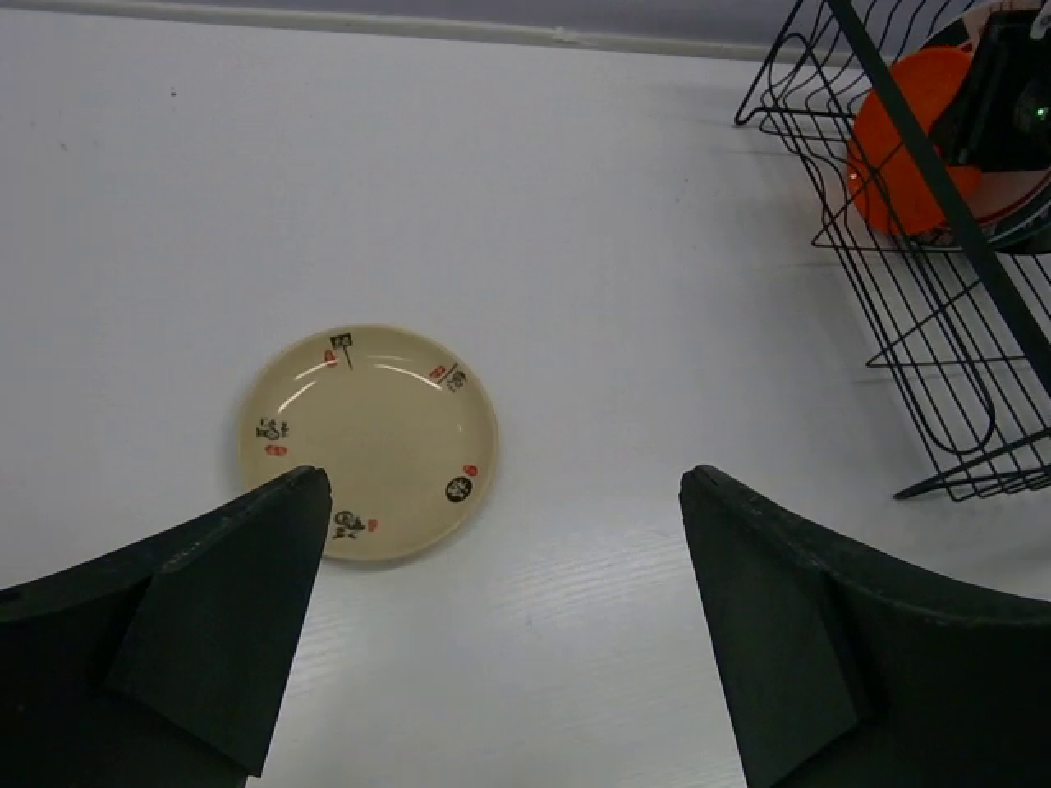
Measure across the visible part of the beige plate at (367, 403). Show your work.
Real span ≈ 14.8 cm
Opposite edges: (279, 358), (464, 519)
Span in the image = √((464 - 279)² + (519 - 358)²) = 245 px
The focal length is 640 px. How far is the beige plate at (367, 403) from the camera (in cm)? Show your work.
Depth = focal length × real span / span in the image = 640 × 14.8 / 245 = 38.7 cm
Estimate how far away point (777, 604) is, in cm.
9.4
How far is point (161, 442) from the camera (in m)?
0.36
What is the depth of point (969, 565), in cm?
46.0
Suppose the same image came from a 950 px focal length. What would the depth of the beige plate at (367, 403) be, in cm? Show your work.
Depth = focal length × real span / span in the image = 950 × 14.8 / 245 = 57.4 cm
